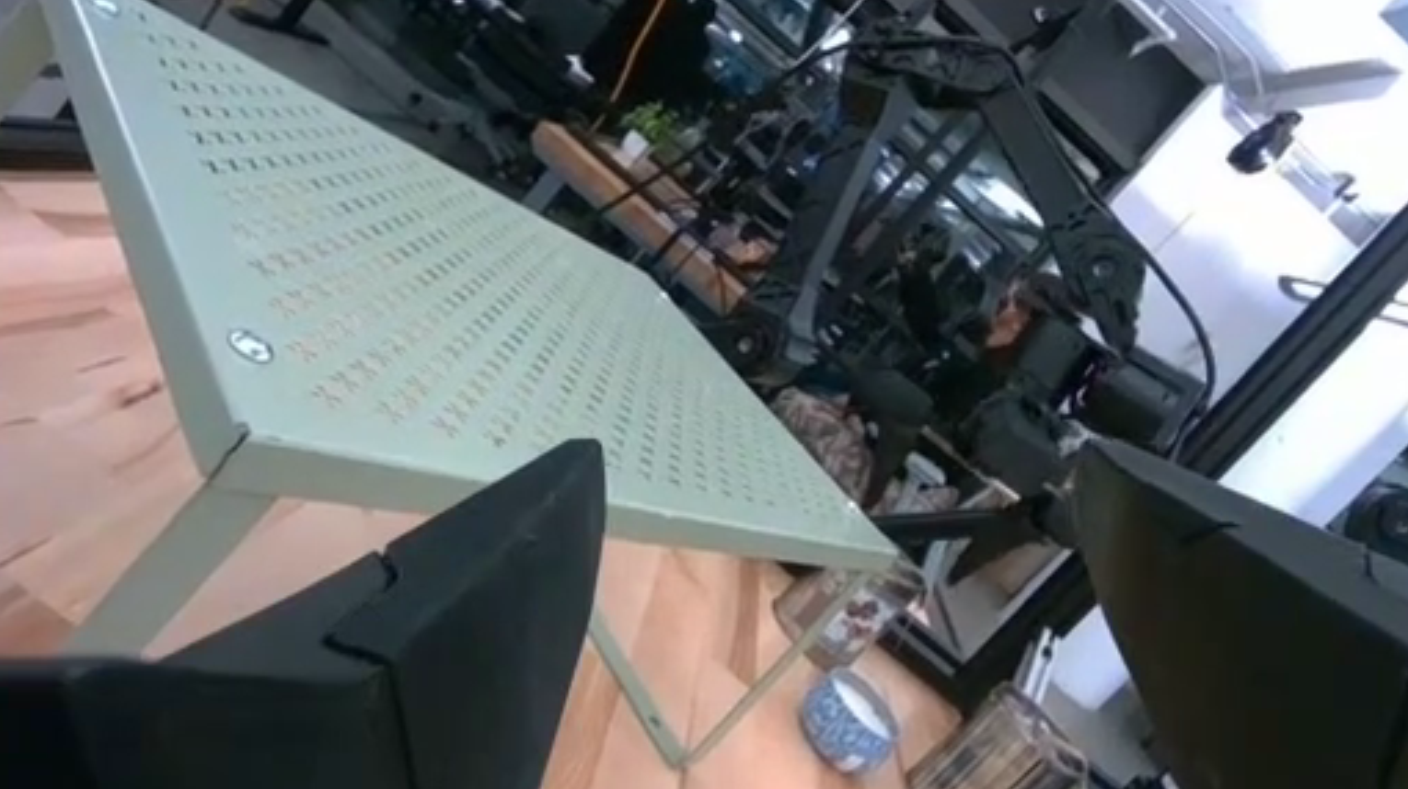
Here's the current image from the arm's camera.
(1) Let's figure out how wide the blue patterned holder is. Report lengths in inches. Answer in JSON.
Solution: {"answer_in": 2.6}
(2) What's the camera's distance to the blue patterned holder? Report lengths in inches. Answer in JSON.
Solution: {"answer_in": 22.9}
